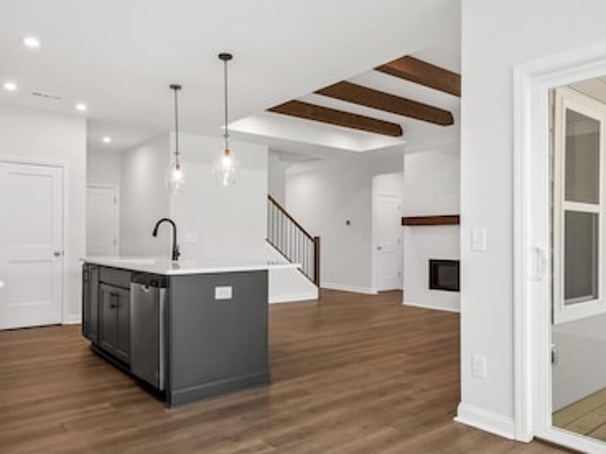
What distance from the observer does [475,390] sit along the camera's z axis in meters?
2.87

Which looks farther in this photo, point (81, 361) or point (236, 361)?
point (81, 361)

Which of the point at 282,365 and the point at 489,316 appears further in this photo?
the point at 282,365

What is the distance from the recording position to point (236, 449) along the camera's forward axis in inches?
102

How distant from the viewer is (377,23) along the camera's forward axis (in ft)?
12.0

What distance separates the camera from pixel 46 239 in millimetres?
6276

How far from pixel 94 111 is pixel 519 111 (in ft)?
17.6

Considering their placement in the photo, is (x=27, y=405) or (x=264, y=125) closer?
(x=27, y=405)

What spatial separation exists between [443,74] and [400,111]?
121cm

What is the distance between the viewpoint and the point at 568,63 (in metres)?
2.51

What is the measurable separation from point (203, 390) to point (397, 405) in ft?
4.45

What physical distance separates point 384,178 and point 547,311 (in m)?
7.47

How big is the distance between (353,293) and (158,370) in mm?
6462

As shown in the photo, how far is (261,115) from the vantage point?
7.60 meters

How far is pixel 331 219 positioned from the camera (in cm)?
1059

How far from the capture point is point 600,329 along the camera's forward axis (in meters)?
2.65

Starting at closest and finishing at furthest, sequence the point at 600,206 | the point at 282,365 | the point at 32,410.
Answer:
1. the point at 600,206
2. the point at 32,410
3. the point at 282,365

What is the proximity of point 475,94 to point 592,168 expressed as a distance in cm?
79

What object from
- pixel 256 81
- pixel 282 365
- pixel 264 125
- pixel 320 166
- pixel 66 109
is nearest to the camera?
pixel 282 365

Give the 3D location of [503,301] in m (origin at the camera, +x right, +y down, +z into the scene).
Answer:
(1.15, 0.43, 2.74)

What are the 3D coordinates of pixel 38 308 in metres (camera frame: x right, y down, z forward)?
(-3.35, 1.04, 6.21)

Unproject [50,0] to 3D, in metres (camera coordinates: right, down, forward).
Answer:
(-1.72, -1.54, 3.38)

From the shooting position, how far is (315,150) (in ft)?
29.1
